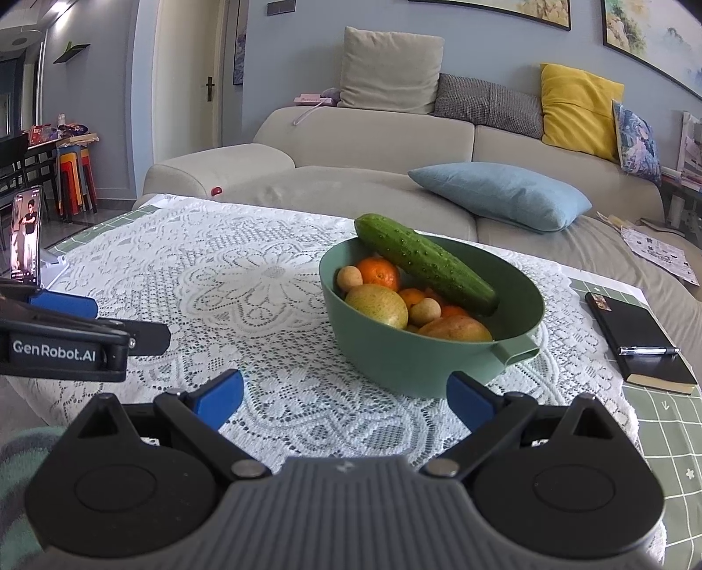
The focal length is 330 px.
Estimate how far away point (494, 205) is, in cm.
72.3
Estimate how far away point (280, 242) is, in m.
0.53
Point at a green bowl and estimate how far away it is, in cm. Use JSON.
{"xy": [406, 363], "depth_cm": 21.1}
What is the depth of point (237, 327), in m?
0.32
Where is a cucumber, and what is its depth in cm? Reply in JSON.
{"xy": [425, 260], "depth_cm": 29.7}
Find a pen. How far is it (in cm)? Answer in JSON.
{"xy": [625, 351], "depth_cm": 27.7}
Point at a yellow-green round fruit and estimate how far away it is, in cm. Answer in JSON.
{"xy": [376, 301], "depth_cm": 26.7}
